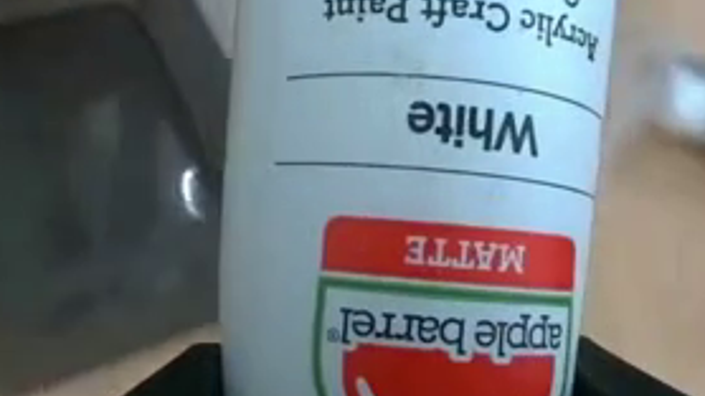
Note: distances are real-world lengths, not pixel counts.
> Find the distance between point 429,300 and point 589,3. Reply in plain English.
My estimate is 3.7 cm.
> Please tell me the depth of point 579,148 as seen from the camera. Reply in plain English.
About 9.0 cm.
> closer to camera: point 696,100 or point 429,300? Reply in plain English.
Point 429,300, I think.
> Is point 625,316 nearer the camera than point 589,3 is? Return a boolean.
False
